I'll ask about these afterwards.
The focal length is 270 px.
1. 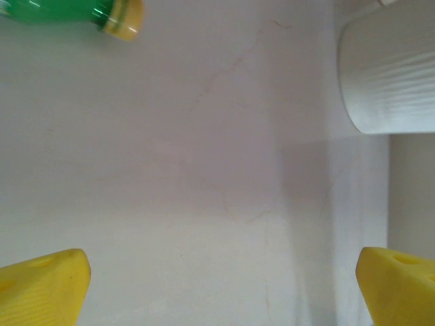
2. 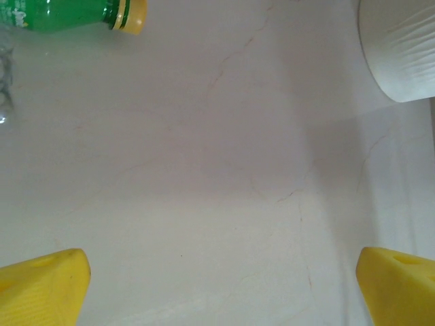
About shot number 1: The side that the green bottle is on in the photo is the left.
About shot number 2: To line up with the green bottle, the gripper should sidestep left.
